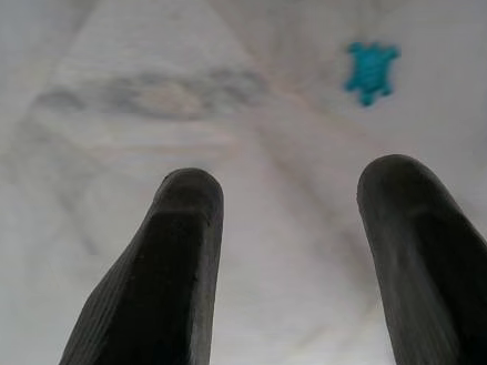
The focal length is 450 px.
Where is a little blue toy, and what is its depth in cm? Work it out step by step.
Pixel: (374, 60)
Edges: (369, 106), (375, 43)
Span in the image = √((375 - 369)² + (106 - 43)²) = 63 px
Actual span ≈ 9.0 cm
Distance = focal length · actual span / span in the image = 450 · 9.0 / 63 = 64.3 cm
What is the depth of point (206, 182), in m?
0.10
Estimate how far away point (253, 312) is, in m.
0.66
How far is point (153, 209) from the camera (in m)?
0.08
